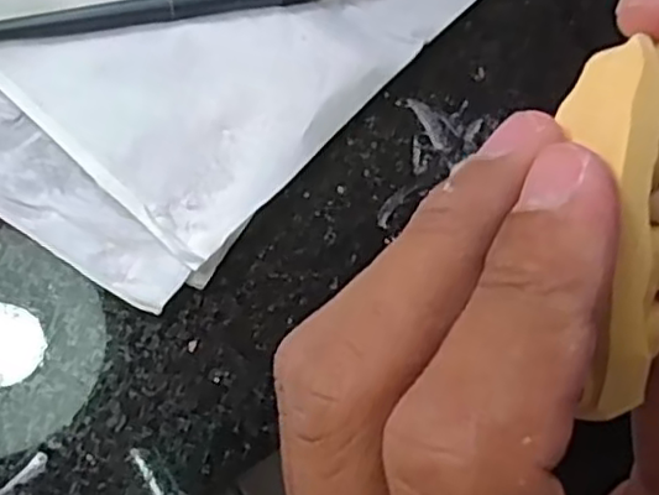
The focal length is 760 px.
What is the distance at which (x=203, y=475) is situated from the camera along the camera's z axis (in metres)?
0.209

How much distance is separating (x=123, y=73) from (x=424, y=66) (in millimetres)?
98

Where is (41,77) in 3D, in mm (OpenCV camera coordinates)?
(-92, -54, 232)

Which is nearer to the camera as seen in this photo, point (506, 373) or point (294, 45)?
point (506, 373)

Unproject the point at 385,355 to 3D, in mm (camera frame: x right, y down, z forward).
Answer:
(7, 14, 99)

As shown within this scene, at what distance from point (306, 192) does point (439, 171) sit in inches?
1.66

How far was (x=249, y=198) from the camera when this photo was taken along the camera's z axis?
0.742ft

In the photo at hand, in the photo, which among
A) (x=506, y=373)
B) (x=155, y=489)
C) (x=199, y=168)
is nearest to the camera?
(x=506, y=373)

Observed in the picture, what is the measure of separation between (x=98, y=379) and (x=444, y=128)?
130 millimetres

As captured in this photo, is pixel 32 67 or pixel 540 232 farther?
pixel 32 67

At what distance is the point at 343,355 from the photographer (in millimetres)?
100

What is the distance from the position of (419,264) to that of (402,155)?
0.139 meters

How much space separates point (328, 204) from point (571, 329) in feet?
0.478

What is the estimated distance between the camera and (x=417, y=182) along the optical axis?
0.236 meters

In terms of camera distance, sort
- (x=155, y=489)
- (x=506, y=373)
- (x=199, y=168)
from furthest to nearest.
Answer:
(x=199, y=168)
(x=155, y=489)
(x=506, y=373)

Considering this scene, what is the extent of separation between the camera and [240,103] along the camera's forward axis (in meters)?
0.234

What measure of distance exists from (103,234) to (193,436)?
0.064m

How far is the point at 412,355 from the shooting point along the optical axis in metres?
0.100

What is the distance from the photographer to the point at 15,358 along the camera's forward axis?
8.45 inches

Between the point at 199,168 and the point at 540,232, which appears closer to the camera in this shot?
the point at 540,232

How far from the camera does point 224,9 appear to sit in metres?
0.243

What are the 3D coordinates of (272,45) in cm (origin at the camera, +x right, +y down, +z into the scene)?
(-1.8, -6.5, 24.0)

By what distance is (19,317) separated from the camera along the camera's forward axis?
21.8cm
